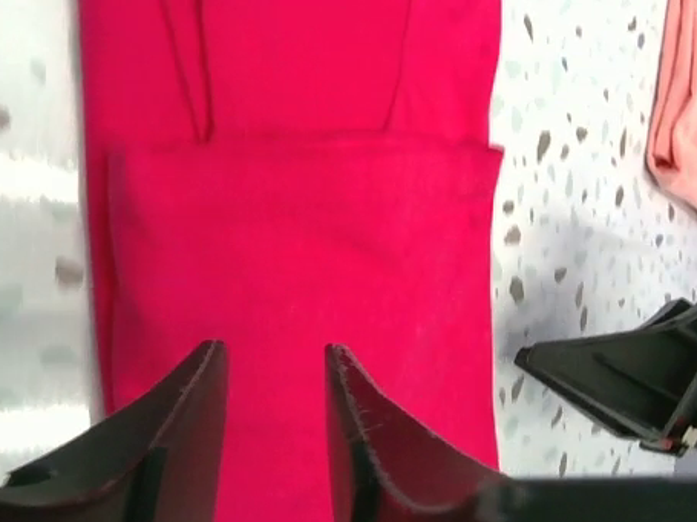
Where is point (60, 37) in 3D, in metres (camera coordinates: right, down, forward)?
(-0.095, -0.074, 0.189)

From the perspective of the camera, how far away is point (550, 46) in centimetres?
41.5

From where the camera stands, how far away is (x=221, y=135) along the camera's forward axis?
22.6 cm

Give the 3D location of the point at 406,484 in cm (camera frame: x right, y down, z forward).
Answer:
(0.7, 2.5, 6.8)

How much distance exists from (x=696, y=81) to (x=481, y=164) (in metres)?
0.32

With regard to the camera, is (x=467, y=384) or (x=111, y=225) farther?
(x=467, y=384)

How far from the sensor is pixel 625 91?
512 mm

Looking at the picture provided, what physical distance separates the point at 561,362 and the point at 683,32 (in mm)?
367

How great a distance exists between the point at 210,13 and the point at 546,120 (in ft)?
0.91

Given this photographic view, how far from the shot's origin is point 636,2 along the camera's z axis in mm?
510

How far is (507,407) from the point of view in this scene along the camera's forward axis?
0.42 meters

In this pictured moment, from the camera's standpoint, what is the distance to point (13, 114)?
181 millimetres

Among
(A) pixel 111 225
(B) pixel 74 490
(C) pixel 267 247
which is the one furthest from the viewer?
(C) pixel 267 247

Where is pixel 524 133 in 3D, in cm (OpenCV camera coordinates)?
(11.6, -8.4, 40.1)

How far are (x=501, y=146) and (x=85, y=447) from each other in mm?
346

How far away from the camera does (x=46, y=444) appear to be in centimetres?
19.8

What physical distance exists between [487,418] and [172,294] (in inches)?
9.00

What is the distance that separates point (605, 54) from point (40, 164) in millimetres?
437

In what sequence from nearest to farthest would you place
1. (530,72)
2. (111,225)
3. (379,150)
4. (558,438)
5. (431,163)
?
(111,225) → (379,150) → (431,163) → (530,72) → (558,438)

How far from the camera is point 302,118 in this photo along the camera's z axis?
0.830 feet

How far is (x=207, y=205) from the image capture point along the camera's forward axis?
226mm

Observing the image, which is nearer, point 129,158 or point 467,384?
point 129,158

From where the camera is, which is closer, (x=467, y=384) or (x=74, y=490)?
(x=74, y=490)
